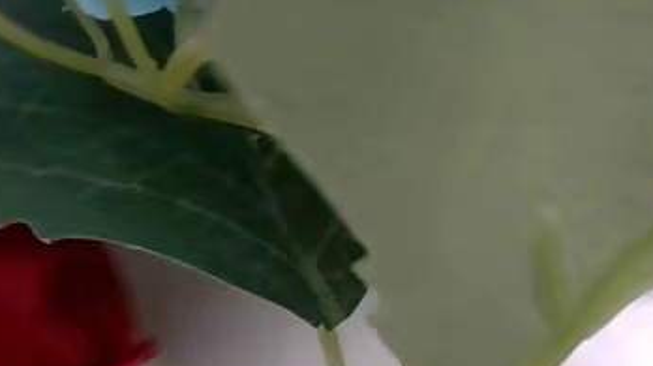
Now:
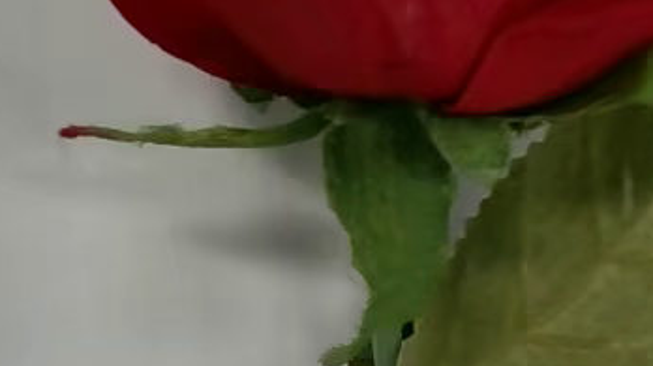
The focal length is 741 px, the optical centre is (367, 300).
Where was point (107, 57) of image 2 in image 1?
out of view
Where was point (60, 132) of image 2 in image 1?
out of view
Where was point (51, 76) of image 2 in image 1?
out of view
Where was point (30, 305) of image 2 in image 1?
out of view
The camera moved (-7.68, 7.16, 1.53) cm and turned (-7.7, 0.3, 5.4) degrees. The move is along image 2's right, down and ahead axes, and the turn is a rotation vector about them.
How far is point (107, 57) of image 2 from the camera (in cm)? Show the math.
Same point in image 1: out of view, so can't triangulate
Estimated depth ≈ 12.4 cm
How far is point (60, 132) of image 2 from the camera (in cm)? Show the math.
Same point in image 1: out of view, so can't triangulate
Estimated depth ≈ 12.5 cm
